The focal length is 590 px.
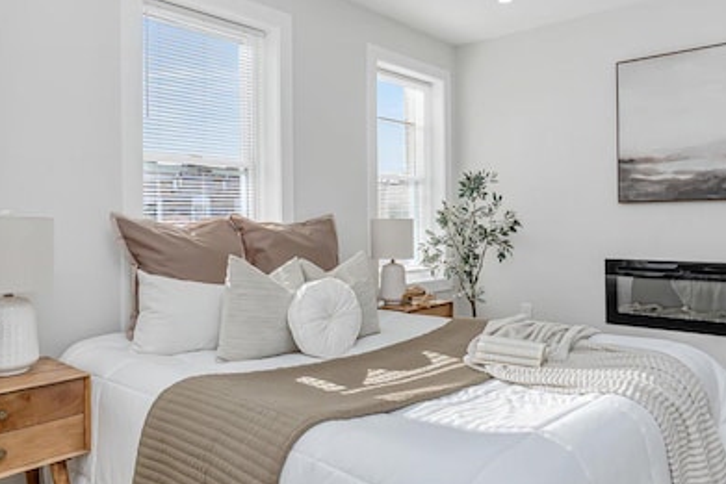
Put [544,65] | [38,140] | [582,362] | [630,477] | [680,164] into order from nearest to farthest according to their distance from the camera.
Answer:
[630,477], [582,362], [38,140], [680,164], [544,65]

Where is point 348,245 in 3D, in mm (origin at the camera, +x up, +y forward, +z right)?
(-25, 3937, -88)

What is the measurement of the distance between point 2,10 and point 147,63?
2.14ft

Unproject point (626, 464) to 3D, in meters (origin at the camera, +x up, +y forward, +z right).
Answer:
(-0.53, 1.34, 0.63)

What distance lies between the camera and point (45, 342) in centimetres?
258

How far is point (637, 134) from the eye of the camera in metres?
3.86

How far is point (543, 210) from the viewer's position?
441 centimetres

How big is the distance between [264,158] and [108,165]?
36.0 inches

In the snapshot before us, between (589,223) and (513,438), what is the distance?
10.5ft

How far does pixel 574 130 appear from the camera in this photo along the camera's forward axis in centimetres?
422

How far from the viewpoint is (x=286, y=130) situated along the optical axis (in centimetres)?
352

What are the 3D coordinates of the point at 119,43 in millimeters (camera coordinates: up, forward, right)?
(922, 2826, -1117)

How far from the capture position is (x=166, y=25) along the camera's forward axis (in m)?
3.11

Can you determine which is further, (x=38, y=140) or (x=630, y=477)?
(x=38, y=140)

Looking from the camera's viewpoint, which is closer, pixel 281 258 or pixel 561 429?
pixel 561 429

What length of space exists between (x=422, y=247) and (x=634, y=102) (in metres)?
1.88

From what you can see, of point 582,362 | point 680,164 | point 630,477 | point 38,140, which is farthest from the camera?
point 680,164

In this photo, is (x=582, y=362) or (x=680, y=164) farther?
(x=680, y=164)

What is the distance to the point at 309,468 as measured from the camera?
4.38 feet

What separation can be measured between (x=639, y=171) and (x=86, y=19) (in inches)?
132

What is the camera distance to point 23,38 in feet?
8.36

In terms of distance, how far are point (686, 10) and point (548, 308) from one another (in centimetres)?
226

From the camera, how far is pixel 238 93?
341 centimetres
